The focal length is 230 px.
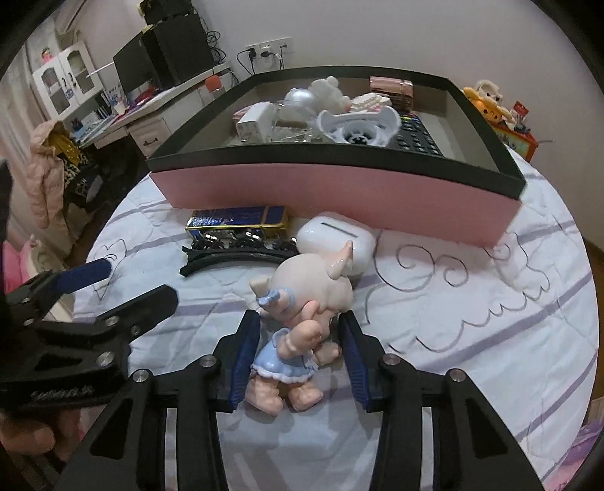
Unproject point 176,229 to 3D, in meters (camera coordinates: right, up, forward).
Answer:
(-0.106, 0.026, 0.183)

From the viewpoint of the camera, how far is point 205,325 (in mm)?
131

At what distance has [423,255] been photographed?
0.131 m

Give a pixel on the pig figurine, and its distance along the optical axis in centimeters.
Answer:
(302,312), 9.3 centimeters

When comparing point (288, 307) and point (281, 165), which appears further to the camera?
point (281, 165)

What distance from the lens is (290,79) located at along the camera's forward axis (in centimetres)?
26.0

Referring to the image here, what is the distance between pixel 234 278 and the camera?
14.7 cm

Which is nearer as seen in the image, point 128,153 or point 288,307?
point 288,307

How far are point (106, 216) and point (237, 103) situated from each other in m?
1.847

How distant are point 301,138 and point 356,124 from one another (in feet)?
0.221

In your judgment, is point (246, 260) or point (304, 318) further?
point (246, 260)

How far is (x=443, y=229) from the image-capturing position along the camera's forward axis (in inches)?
5.01

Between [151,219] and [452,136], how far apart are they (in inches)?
13.12

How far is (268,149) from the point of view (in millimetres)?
123

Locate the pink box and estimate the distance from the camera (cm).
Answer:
[339, 196], 13.6 cm

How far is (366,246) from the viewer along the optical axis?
12.5 cm

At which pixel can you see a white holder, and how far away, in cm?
(358, 127), 14.7 cm

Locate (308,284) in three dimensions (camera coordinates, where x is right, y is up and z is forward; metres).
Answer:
(0.005, -0.010, 0.097)

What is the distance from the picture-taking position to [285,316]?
93 mm

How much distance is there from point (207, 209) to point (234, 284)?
0.227ft

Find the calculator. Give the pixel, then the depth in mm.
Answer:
[415,137], 169 mm

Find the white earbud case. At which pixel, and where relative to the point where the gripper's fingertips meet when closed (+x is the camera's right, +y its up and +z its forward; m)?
(335,238), offset (0.019, 0.047, -0.010)
